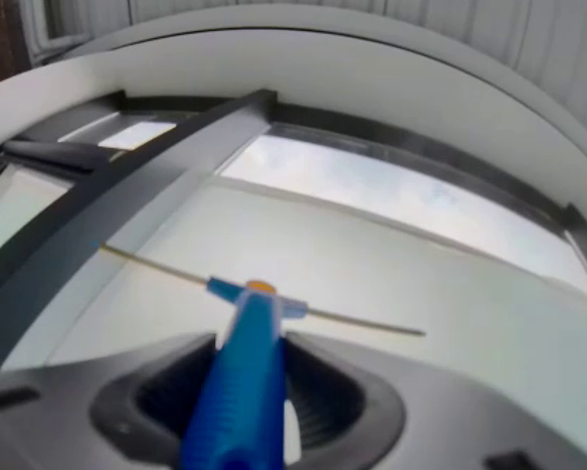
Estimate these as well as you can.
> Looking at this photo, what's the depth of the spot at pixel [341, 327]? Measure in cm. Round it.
It's roughly 27 cm from the lens.
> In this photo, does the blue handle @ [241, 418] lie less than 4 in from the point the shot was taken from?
yes
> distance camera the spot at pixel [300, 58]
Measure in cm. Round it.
Around 70 cm.
